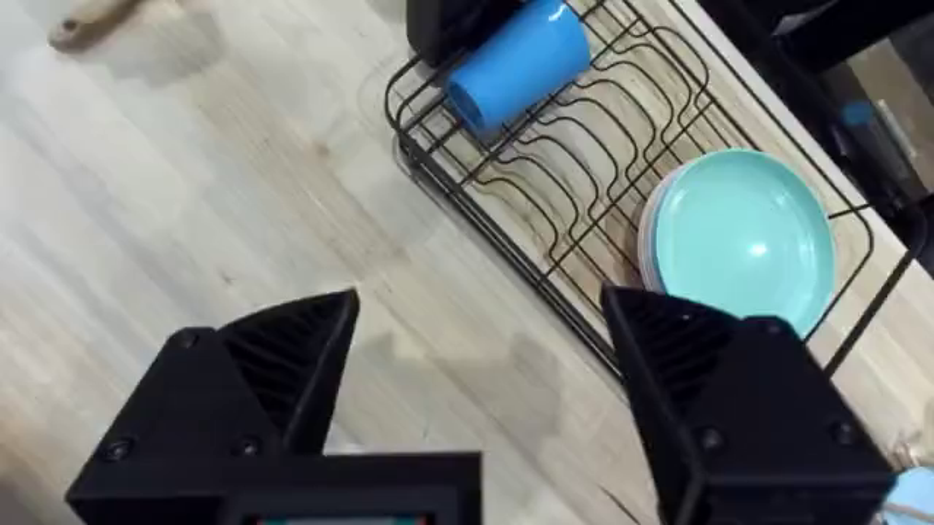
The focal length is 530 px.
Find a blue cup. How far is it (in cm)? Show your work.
Location: (533, 57)
Endpoints: (494, 36), (542, 97)
Size in pixels = sqrt((542 - 494)^2 + (97 - 36)^2) = 78 px
Actual size: about 6.0 cm
Depth = focal length * actual size / size in pixels = 530 * 6.0 / 78 = 40.8 cm
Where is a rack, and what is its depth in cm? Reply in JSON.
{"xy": [549, 181], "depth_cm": 49.0}
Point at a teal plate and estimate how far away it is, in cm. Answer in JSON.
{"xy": [745, 241], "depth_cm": 47.6}
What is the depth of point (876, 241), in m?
0.563
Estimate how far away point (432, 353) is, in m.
0.448
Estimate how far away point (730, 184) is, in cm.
47.5
